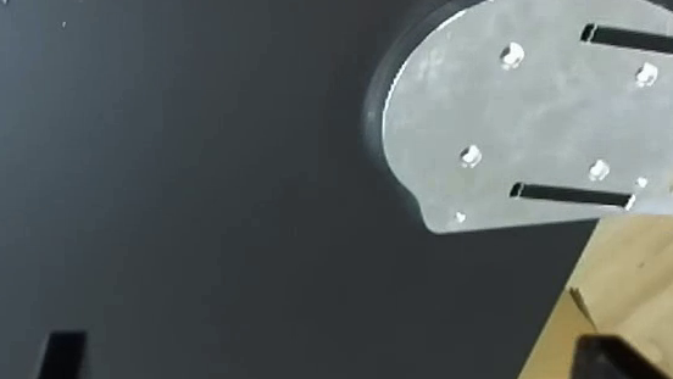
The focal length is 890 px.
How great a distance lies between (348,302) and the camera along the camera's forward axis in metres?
0.689

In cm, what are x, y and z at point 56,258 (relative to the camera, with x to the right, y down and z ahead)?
(-19.0, 4.7, 58.7)

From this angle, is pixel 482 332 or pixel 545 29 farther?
pixel 482 332

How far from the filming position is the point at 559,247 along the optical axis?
72.6cm

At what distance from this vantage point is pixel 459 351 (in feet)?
2.469

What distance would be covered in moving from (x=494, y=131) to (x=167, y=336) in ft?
0.888

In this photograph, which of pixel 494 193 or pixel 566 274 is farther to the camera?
pixel 566 274

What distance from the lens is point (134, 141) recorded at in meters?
0.563

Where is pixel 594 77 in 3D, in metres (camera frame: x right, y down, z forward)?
(0.162, -0.071, 0.628)

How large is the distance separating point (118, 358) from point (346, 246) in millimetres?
189

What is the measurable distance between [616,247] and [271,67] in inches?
60.78

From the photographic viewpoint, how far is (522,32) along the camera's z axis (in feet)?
1.947

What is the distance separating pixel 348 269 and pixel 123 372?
186 mm

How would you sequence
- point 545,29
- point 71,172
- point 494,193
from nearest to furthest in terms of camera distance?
point 71,172 → point 545,29 → point 494,193

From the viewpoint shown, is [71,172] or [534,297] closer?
[71,172]

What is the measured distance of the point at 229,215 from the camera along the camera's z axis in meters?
0.614

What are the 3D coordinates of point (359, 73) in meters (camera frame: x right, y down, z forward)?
(0.012, -0.073, 0.593)

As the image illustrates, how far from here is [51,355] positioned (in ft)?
0.447

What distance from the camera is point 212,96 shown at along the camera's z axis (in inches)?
22.28

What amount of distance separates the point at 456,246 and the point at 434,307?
5.6cm

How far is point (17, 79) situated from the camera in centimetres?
51.7

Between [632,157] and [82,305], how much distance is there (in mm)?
398

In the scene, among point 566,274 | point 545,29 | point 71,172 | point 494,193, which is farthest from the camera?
point 566,274
